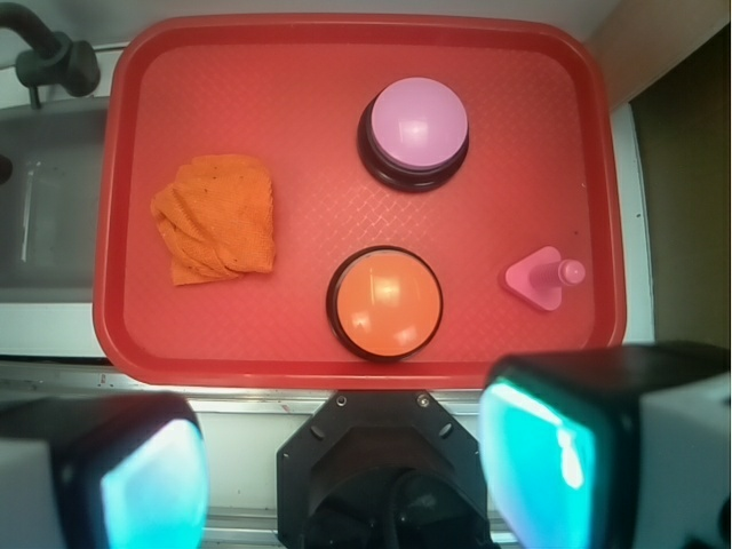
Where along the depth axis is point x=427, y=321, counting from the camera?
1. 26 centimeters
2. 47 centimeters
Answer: 1
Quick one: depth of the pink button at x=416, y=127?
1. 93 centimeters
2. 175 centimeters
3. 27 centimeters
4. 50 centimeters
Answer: 3
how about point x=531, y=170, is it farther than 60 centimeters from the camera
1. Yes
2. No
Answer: 2
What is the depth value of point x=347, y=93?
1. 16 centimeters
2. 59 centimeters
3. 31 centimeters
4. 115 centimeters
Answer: 3
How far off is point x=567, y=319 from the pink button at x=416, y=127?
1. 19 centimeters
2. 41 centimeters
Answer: 1
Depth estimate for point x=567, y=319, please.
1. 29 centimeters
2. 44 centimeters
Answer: 1
